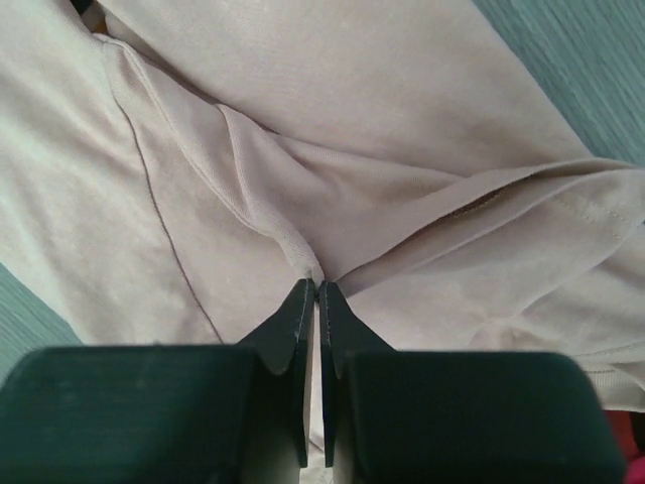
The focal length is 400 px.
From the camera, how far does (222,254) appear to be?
0.177 m

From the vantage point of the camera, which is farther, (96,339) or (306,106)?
(96,339)

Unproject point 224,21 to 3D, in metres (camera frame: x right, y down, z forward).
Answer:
(-0.040, -0.089, 0.159)

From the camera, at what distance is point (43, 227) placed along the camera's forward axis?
0.572ft

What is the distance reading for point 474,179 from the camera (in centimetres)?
15.9

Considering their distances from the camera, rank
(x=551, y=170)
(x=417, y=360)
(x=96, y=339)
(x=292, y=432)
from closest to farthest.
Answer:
(x=417, y=360)
(x=292, y=432)
(x=551, y=170)
(x=96, y=339)

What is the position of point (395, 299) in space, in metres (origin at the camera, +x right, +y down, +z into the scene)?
(0.032, 0.026, 0.177)

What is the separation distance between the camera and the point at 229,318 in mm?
186

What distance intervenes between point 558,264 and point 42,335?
25.4 cm

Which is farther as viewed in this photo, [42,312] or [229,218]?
[42,312]

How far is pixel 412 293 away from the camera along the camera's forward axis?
17.5cm

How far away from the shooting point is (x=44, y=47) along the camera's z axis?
15.9 centimetres

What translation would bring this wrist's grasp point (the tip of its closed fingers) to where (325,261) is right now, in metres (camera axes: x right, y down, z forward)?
(0.003, -0.010, 0.017)

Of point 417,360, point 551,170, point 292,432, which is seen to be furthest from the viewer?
point 551,170

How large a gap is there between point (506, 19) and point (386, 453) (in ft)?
0.570

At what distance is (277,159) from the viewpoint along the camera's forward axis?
0.162 m

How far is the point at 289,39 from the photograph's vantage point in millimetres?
160

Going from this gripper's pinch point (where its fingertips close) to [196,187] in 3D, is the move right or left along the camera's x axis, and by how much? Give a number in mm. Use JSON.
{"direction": "left", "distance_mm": 52}

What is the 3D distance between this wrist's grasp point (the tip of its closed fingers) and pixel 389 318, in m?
0.048

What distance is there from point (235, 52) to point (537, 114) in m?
0.127

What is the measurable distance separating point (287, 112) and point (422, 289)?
9.7 centimetres

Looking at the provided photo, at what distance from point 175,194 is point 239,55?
64 millimetres

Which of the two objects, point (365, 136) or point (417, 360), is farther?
point (365, 136)

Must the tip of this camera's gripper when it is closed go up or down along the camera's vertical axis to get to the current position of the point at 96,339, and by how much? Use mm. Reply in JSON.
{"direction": "down", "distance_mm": 29}

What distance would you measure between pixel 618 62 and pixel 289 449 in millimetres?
184

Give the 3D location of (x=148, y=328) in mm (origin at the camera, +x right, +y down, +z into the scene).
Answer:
(-84, 42, 188)

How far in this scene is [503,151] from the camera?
0.547ft
